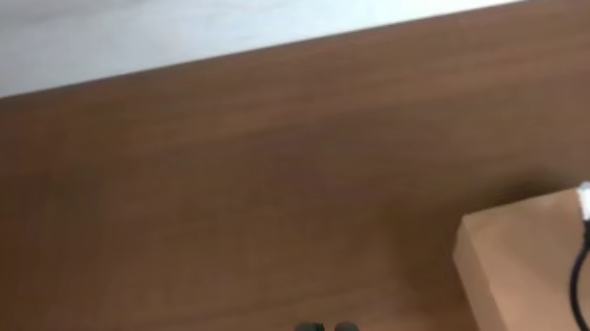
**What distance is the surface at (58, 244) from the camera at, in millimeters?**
657

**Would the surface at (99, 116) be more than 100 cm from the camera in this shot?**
No

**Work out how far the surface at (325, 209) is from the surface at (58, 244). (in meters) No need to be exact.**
0.32

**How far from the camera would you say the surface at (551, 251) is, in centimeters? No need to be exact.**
45

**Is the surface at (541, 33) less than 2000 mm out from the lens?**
Yes

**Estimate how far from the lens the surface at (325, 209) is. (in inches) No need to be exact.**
25

